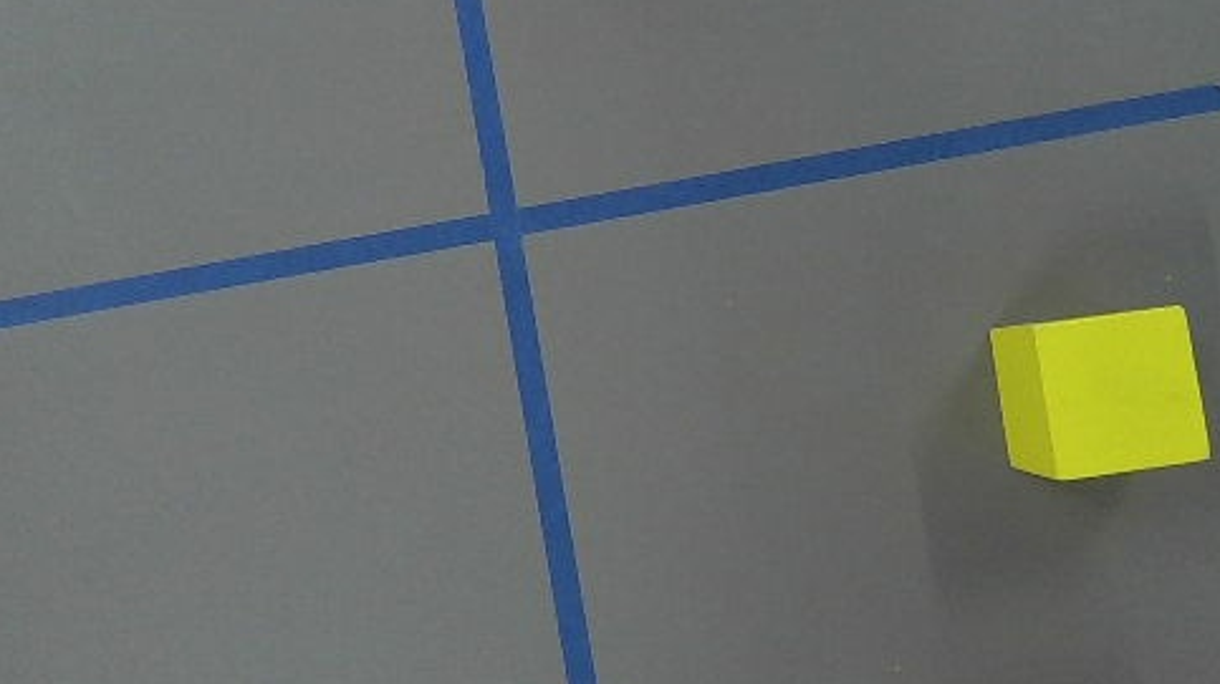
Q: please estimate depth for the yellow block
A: Around 0.37 m.
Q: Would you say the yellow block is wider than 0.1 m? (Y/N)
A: N.
